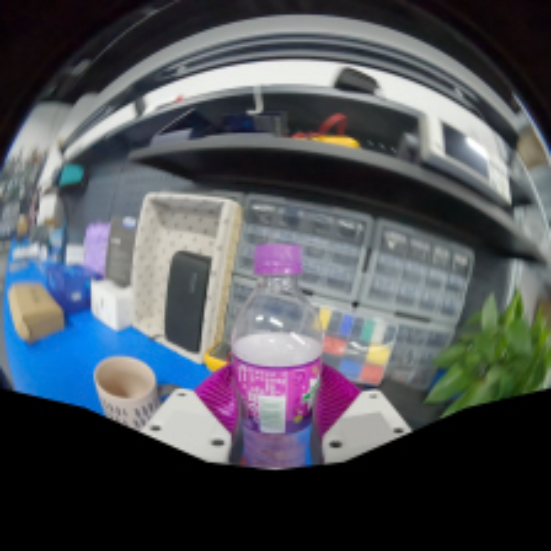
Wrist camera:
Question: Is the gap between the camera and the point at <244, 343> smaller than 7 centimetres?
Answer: No.

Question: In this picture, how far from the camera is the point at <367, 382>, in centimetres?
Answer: 36.1 centimetres.

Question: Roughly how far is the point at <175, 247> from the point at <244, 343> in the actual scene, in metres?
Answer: 0.465 metres.

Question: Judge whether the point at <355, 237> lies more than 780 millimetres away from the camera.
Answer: No.

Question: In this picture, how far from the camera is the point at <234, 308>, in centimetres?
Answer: 49.5 centimetres.

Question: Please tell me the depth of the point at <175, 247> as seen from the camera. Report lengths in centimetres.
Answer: 49.8 centimetres.

